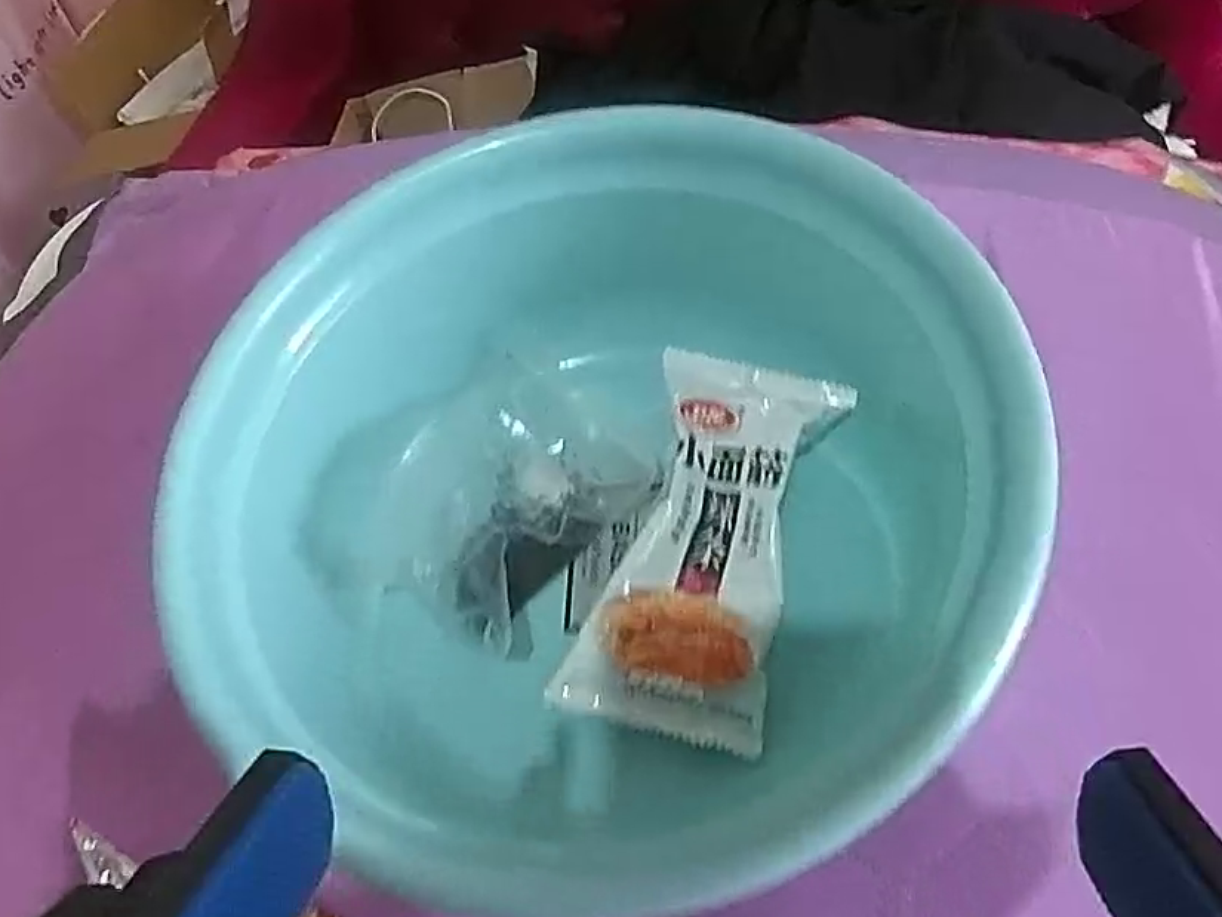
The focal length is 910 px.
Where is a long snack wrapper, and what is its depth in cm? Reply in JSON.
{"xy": [673, 646], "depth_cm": 29.3}
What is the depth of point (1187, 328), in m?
0.352
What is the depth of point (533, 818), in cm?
27.1
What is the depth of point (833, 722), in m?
0.271
